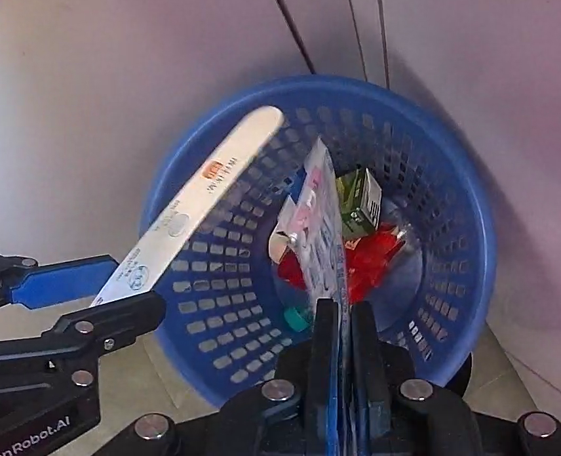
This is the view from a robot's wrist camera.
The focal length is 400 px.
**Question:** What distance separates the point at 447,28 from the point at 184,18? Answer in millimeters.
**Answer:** 156 mm.

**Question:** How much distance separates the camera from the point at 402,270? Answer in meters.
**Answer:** 0.427 m.

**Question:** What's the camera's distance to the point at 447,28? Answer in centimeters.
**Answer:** 16.4 cm.

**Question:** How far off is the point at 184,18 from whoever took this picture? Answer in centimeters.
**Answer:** 22.2 cm.

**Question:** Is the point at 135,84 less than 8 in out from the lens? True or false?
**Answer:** False.

